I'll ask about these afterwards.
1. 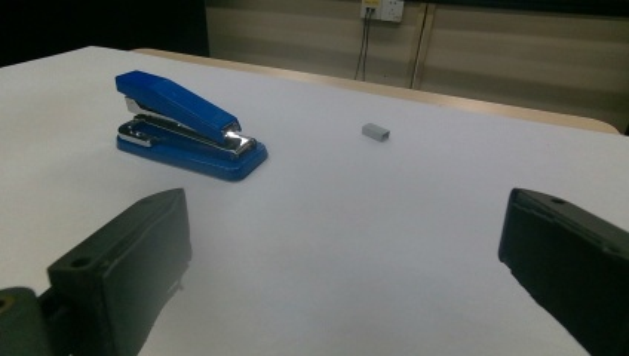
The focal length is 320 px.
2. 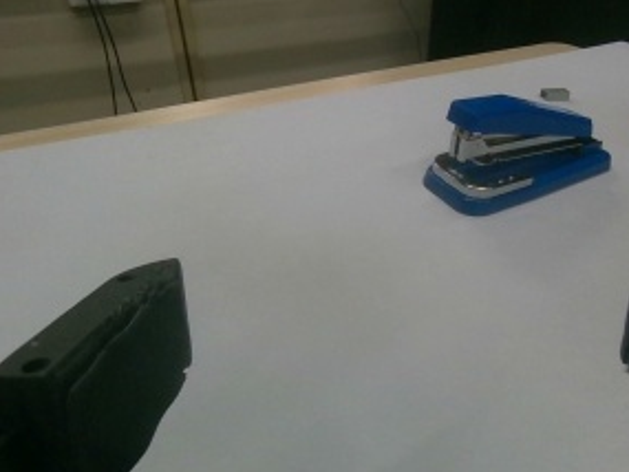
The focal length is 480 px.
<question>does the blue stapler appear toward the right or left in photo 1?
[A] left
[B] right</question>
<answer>[A] left</answer>
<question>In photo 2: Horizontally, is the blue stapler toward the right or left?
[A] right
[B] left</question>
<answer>[A] right</answer>
